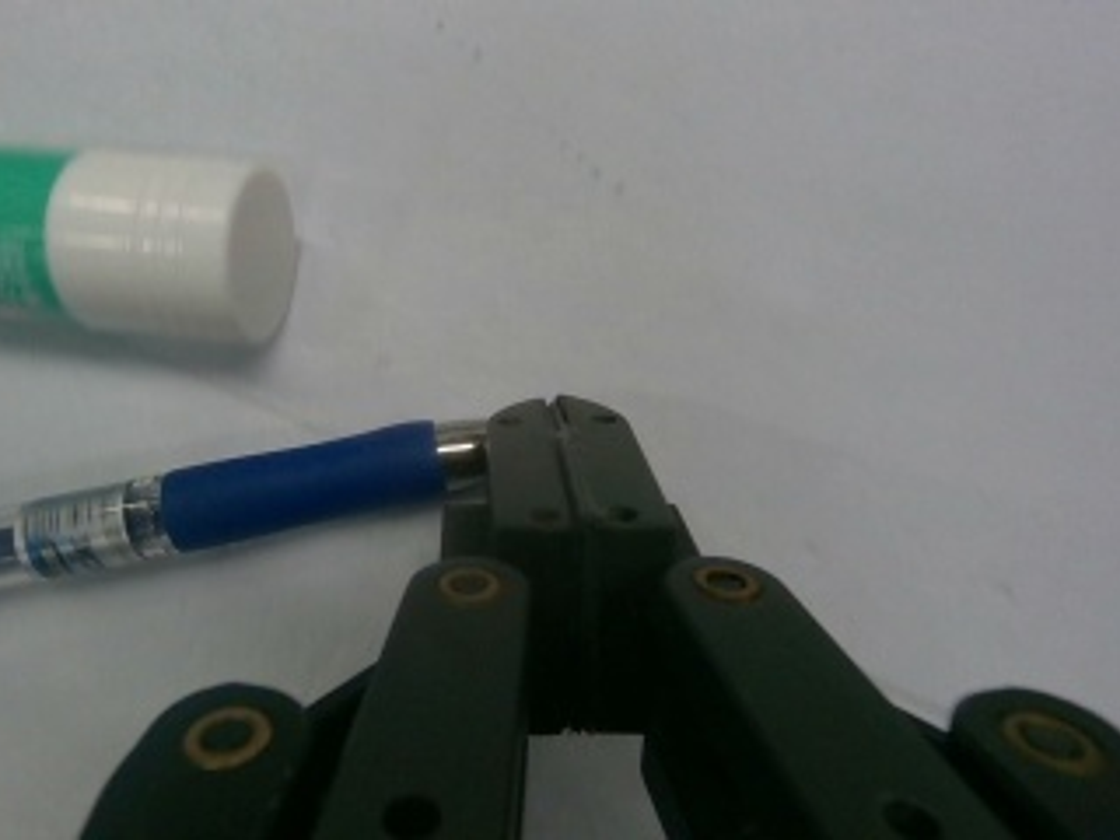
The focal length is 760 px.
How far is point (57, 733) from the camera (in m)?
0.110
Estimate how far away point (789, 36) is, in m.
0.128
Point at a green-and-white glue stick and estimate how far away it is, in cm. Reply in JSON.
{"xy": [134, 243], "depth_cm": 10.2}
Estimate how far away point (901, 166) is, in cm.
12.1
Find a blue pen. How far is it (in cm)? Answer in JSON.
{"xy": [180, 512], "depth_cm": 10.9}
